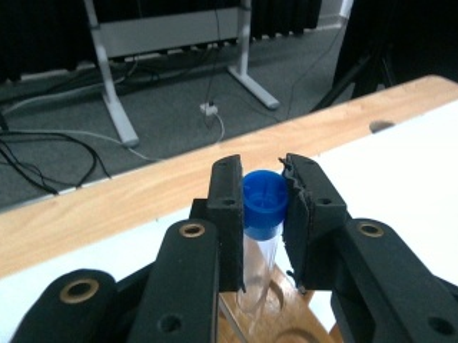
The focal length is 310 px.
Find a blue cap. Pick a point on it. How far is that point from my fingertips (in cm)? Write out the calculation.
Where the fingertips would meet: pixel (261, 189), depth ≈ 11.2 cm
Blue cap: pixel (265, 192), depth ≈ 9.4 cm
Ahead = object depth - fingertip depth = 9.4 - 11.2 = -1.8 cm
Right of the fingertips ≈ 0.0 cm
Down from the fingertips ≈ 0.0 cm
Total distance = √(ahead² + right² + down²) = √((-1.8)² + 0.0² + 0.0²) = 1.8 cm
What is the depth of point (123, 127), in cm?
138.1
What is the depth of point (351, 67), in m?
1.45
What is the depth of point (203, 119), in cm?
150.7
